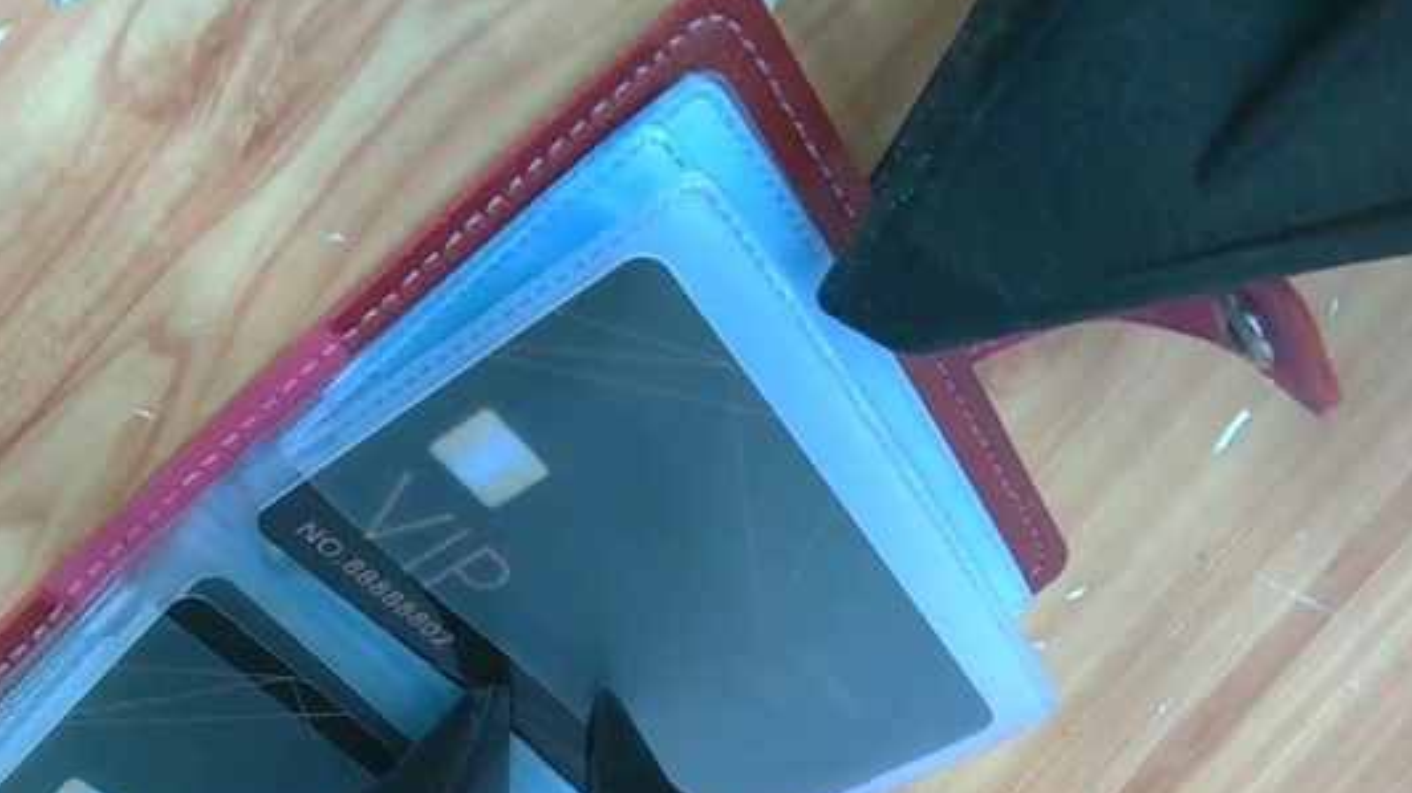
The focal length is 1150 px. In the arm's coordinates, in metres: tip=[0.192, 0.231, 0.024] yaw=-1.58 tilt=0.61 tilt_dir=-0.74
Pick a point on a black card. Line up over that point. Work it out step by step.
Black card: at (582, 529)
Spot straight below the gripper: (539, 713)
Error right in the image ≈ 0.003 m
Error up in the image ≈ 0.028 m
Image right, in the arm's axes = (cos(yaw), sin(yaw)) = (cos(-1.58), sin(-1.58)) = (-0.009, -1.000)
Image up, in the arm's axes = (-sin(yaw), cos(yaw)) = (1.000, -0.009)
Move = error right × image right + error up × image up = 0.003 × (-0.009, -1.000) + 0.028 × (1.000, -0.009) = (0.028, -0.003) m
Goal = tip + move = (0.192, 0.231) + (0.028, -0.003) = (0.220, 0.228) m
Length of the move = √(0.028² + (-0.003)²) = 0.028 m
Lined up before the move (within 0.02 m)? 0.028 ≥ 0.02, so no
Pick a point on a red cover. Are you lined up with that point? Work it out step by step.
Red cover: at (715, 38)
Spot straight below the gripper: (539, 713)
Error right in the image ≈ 0.022 m
Error up in the image ≈ 0.080 m
Image right, in the arm's axes = (cos(yaw), sin(yaw)) = (cos(-1.58), sin(-1.58)) = (-0.009, -1.000)
Image up, in the arm's axes = (-sin(yaw), cos(yaw)) = (1.000, -0.009)
Move = error right × image right + error up × image up = 0.022 × (-0.009, -1.000) + 0.080 × (1.000, -0.009) = (0.080, -0.023) m
Goal = tip + move = (0.192, 0.231) + (0.080, -0.023) = (0.272, 0.208) m
Length of the move = √(0.080² + (-0.023)²) = 0.083 m
Lined up (within 0.02 m)? 0.083 ≥ 0.02, so no
